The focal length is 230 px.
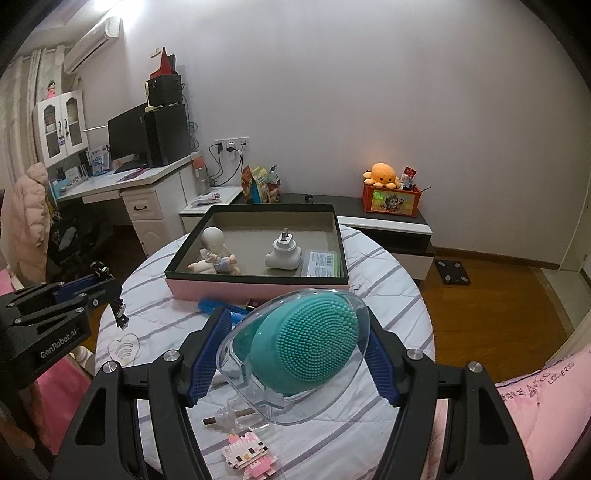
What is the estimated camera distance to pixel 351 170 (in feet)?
4.303

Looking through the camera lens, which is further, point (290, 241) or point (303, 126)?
point (303, 126)

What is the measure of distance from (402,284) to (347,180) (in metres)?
1.137

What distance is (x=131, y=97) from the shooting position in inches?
44.79

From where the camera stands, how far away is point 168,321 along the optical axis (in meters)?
0.302

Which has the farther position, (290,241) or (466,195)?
(466,195)

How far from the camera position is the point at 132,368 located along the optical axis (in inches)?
2.51

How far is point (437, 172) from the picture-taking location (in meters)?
1.184

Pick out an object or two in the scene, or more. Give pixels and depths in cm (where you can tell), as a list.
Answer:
- box (259, 288): 31.1 cm
- small stick (210, 421): 18.4 cm
- clear case (299, 351)

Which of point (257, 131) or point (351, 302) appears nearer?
point (351, 302)

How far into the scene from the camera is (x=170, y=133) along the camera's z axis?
108.6 cm

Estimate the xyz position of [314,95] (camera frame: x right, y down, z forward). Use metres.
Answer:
(0.135, -0.903, 1.077)

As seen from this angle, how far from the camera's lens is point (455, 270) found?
4.392 feet

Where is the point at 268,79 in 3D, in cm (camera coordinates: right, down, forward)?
(-13.0, -101.5, 104.8)

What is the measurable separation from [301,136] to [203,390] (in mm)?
1391

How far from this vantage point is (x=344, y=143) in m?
1.221

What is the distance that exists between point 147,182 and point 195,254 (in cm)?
87.4

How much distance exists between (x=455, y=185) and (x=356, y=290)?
1.417 m
